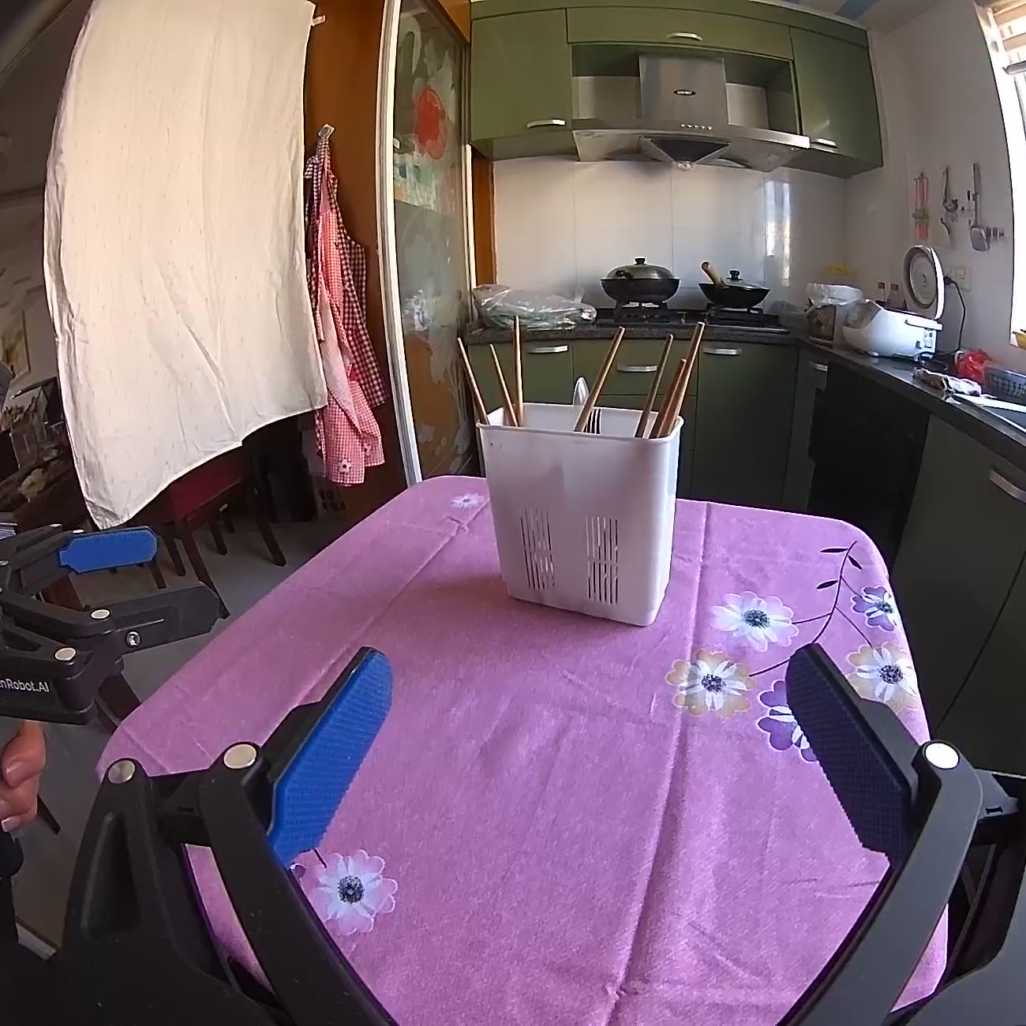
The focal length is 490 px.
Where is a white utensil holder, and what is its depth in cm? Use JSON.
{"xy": [580, 507], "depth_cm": 34.4}
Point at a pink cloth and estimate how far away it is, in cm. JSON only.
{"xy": [589, 849], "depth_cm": 21.7}
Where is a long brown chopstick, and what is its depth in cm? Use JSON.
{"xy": [510, 411], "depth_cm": 38.0}
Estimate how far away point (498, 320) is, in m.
1.755
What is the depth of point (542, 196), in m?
1.892
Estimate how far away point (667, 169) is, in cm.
179.6
